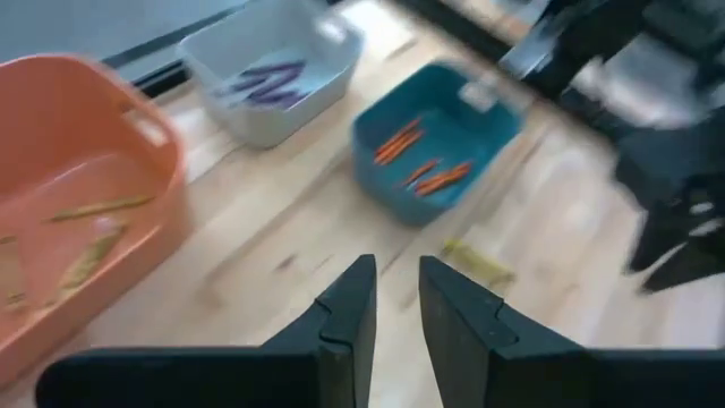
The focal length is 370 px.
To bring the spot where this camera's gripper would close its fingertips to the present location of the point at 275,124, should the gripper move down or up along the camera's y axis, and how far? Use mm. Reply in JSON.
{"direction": "up", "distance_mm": 113}

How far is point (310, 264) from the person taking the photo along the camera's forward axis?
1.290 feet

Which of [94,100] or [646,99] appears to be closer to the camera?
[94,100]

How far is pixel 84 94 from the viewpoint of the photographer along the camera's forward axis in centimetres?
34.1

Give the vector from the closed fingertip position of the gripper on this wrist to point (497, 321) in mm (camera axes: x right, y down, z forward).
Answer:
(14, 2, -43)

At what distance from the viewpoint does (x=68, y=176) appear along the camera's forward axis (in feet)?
1.254

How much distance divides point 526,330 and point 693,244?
0.850 ft

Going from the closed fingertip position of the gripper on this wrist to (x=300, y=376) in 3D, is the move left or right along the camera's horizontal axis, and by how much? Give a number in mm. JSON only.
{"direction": "left", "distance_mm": 16}

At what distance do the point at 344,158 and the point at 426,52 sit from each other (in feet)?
0.897

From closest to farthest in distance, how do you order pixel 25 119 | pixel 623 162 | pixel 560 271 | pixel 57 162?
pixel 623 162 < pixel 25 119 < pixel 57 162 < pixel 560 271

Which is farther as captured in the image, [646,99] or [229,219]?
[646,99]

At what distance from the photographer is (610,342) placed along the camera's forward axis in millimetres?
415

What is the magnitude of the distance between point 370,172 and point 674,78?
28.12 inches

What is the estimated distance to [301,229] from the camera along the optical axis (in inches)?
16.21

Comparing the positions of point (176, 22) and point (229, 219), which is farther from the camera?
point (176, 22)

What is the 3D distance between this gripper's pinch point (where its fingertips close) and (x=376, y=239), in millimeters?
314

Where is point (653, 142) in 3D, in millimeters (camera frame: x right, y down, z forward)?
(178, -40, 224)

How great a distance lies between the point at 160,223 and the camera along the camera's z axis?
0.984ft

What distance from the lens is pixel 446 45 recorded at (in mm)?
634

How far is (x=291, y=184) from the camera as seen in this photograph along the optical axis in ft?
1.436

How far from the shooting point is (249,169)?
43.6 cm

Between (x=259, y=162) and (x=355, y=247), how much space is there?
0.513 ft

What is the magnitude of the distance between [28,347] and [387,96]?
39.6cm

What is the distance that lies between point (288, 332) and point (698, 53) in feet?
3.137

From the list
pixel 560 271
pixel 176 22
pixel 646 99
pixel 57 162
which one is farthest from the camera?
pixel 176 22

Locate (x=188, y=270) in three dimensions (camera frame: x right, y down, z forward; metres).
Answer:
(-0.178, 0.063, 0.366)

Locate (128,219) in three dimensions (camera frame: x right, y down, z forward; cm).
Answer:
(-24.4, 1.2, 37.5)
